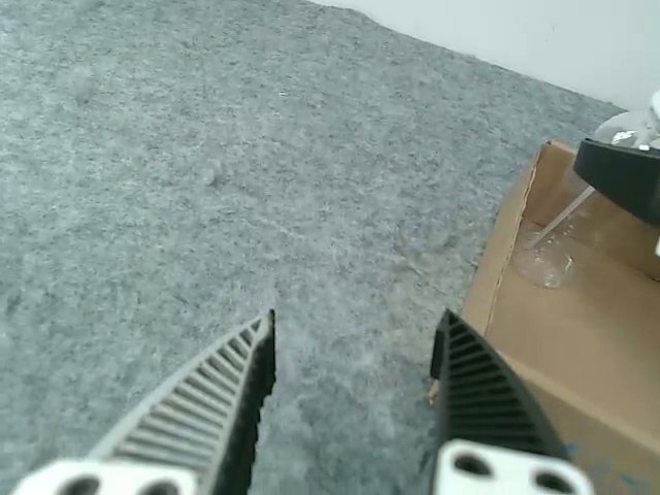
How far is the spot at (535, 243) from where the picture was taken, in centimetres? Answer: 27.7
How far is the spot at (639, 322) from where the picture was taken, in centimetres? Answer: 25.3
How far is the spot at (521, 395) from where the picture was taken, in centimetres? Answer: 9.8
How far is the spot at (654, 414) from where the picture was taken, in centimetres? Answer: 21.9
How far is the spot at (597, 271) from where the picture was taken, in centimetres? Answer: 27.1
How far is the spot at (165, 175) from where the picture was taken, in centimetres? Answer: 24.7
